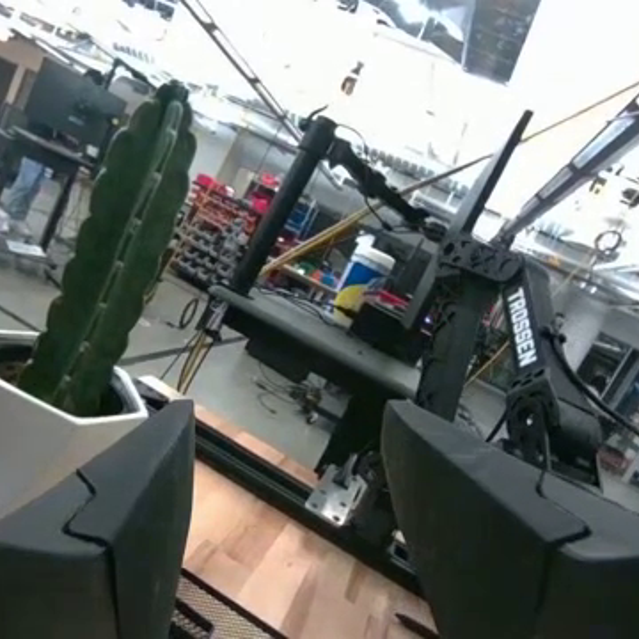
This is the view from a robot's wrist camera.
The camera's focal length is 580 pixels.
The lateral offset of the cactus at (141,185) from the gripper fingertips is 3.0 inches left.
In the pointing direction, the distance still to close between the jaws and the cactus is 11.6 inches.
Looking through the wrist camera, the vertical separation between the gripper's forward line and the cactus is 0.5 inches up.
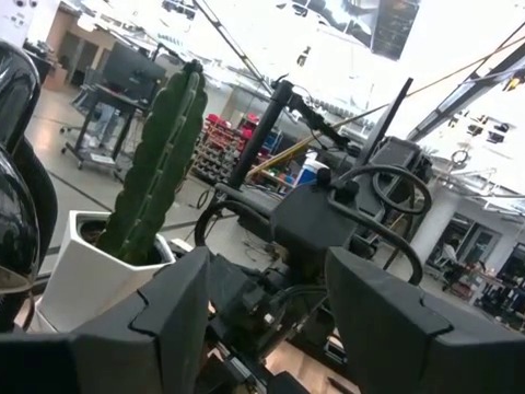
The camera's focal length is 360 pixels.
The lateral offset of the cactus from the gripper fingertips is 4.0 inches left.
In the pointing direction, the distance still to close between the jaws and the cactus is 11.1 inches.
